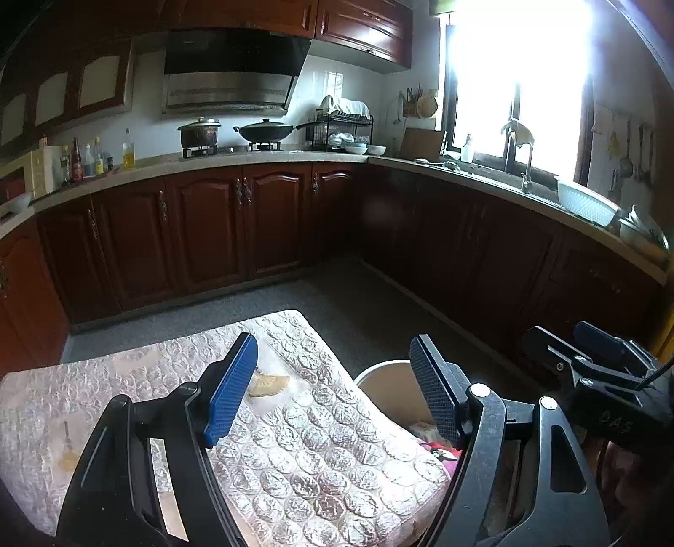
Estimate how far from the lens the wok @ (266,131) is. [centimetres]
In camera coordinates, the wok @ (266,131) has a depth of 131.6 cm.
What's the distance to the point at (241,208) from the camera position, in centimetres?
Looking through the camera, the point at (241,208) is about 127.9 cm away.
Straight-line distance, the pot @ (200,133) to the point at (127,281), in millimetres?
The pot @ (200,133) and the point at (127,281) are 878 mm apart.
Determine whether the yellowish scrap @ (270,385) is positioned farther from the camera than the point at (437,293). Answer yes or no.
no
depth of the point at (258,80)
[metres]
In this image, the depth of the point at (258,80) is roughly 1.336 m.
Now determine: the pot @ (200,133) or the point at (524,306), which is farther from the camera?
Of the pair the pot @ (200,133) and the point at (524,306), the one farther out is the pot @ (200,133).
